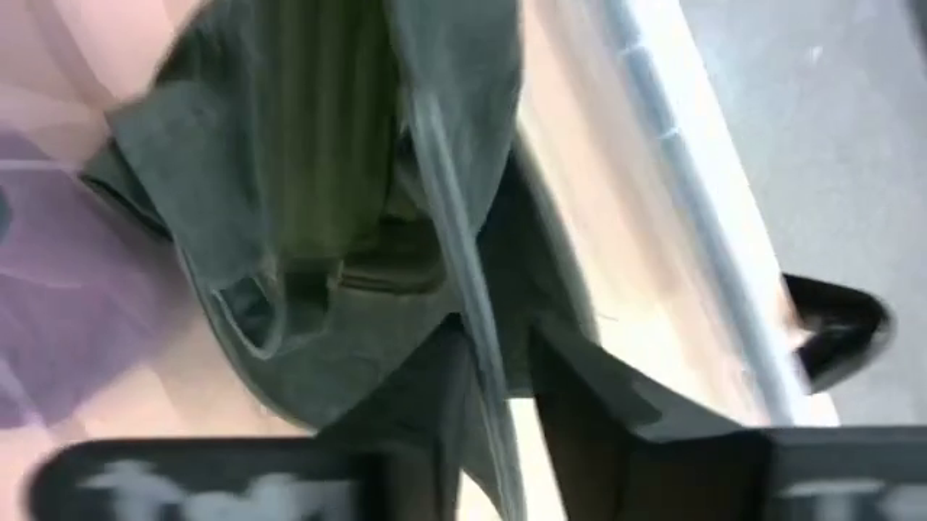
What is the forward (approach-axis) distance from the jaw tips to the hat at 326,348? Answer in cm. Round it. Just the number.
5
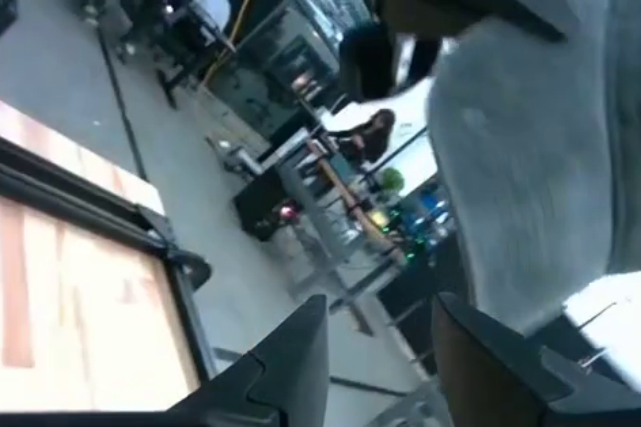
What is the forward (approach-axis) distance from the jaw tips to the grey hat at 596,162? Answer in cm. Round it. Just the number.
8
